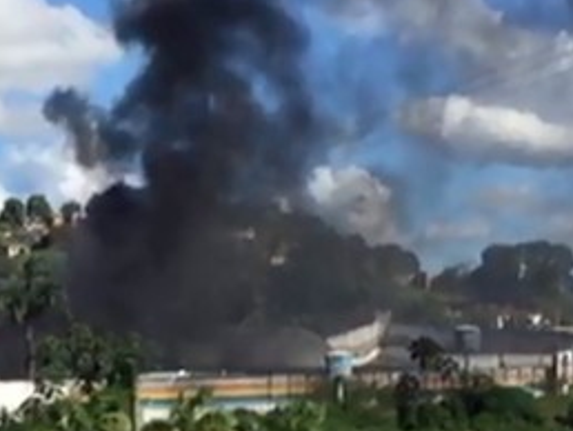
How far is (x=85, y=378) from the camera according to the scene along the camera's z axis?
200 ft

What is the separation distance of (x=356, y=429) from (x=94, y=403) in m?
17.0

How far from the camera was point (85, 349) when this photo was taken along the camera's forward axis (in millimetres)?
70577

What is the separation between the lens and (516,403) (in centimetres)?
6625

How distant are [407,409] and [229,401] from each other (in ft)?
27.1

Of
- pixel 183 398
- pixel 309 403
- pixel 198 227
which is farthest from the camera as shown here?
pixel 198 227

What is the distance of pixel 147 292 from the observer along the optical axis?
77.8 metres

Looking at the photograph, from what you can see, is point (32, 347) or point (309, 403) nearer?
point (309, 403)

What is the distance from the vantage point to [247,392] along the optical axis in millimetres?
72297

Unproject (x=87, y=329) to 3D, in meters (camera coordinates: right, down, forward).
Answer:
(-7.77, 4.49, 73.86)

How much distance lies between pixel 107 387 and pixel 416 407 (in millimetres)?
15468

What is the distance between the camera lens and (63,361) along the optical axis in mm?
71335

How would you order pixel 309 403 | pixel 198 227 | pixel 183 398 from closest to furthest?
1. pixel 183 398
2. pixel 309 403
3. pixel 198 227

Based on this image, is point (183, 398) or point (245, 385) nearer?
point (183, 398)

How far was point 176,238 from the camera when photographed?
74271 millimetres

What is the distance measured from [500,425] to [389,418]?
375 cm

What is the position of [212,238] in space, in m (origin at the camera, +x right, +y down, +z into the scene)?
(-2.95, 0.93, 75.19)

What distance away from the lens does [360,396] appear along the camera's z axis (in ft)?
229

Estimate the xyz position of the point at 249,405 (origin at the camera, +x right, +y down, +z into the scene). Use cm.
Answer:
(-136, 699, 7006)

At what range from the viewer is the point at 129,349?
65273mm

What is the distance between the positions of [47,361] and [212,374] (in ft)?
23.3

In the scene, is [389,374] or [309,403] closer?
[309,403]

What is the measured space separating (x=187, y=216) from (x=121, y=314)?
7173 millimetres
